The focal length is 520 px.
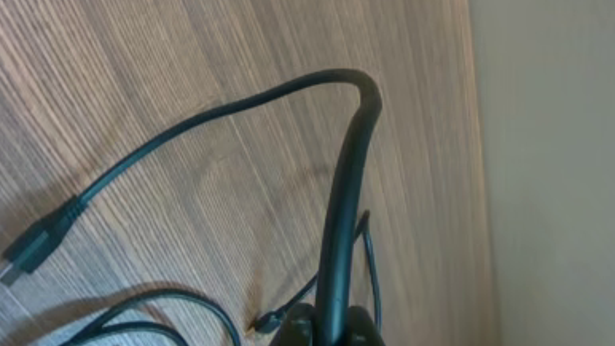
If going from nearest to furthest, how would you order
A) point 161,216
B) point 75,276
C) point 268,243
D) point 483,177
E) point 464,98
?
point 75,276 < point 161,216 < point 268,243 < point 464,98 < point 483,177

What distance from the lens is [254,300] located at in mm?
386

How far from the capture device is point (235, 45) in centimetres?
31.6

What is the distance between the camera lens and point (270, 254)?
385 millimetres

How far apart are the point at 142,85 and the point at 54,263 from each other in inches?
4.10

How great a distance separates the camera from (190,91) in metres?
0.30

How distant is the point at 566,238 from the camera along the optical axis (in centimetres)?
56.3

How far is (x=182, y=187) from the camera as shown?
318mm

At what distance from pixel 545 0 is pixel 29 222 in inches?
16.49

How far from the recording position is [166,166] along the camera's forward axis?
30.6 cm

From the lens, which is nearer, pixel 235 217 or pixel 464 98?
pixel 235 217

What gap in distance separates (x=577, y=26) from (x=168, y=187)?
357mm

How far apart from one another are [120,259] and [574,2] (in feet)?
1.30

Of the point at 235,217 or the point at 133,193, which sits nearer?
the point at 133,193

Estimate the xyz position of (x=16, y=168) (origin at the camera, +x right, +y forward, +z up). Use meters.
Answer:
(-0.138, 0.252, 0.003)

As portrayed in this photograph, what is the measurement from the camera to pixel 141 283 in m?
0.32

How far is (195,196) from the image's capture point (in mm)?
326

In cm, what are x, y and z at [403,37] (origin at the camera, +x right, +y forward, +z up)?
(8.1, 42.5, 11.4)

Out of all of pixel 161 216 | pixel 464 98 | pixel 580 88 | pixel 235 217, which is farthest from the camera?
pixel 464 98

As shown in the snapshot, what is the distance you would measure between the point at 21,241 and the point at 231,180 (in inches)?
4.92

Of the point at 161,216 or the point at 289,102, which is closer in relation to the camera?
the point at 161,216

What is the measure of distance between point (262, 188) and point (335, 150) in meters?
0.07

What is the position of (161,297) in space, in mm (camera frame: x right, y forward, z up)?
(-91, 330, -77)
